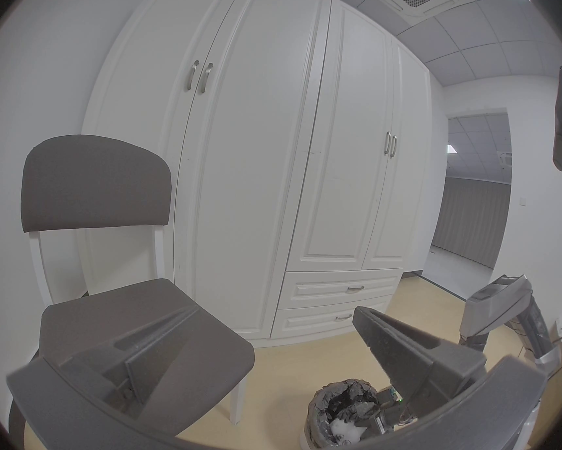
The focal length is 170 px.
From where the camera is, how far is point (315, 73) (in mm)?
482

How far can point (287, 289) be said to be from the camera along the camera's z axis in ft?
2.144

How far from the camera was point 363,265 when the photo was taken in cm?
76.1

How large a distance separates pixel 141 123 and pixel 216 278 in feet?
1.855

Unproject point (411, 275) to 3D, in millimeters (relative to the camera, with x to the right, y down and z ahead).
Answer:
(1831, 698, 1966)

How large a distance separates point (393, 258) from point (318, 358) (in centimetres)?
66.6

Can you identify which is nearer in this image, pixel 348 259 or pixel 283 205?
pixel 283 205

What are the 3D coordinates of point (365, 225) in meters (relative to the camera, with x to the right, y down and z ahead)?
(0.378, 0.001, 0.707)

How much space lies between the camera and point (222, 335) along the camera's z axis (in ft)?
0.962

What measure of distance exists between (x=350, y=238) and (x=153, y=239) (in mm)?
728

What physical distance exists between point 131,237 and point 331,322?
0.960m

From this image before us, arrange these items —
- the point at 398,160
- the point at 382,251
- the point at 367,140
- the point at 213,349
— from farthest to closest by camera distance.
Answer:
the point at 382,251
the point at 398,160
the point at 367,140
the point at 213,349

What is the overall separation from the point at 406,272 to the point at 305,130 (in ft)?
7.451

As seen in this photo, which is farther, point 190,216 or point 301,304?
point 301,304

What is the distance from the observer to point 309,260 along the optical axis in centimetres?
65.3

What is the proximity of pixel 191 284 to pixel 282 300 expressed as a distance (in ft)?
1.183

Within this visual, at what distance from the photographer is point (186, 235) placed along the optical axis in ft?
1.615

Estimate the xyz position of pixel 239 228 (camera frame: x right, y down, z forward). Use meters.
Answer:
(-0.136, 0.013, 0.540)

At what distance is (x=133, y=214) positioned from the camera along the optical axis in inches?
13.15

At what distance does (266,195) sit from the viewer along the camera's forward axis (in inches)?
21.32

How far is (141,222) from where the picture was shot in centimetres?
36.2

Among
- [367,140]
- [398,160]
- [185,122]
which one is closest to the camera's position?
[185,122]

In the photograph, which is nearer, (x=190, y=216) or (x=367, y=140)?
(x=190, y=216)
